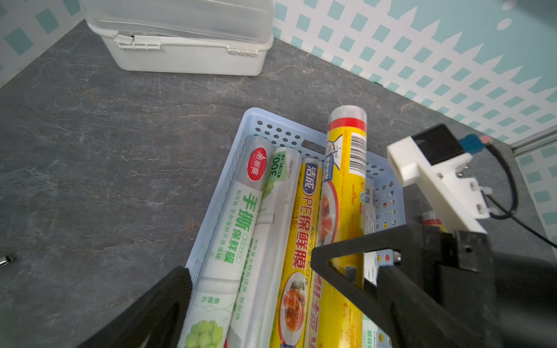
Looking through the camera, the red logo at (258,160) is about 28 centimetres away.
Measured sideways from the fingers, the position of the red logo at (258,160) is 3 centimetres left.
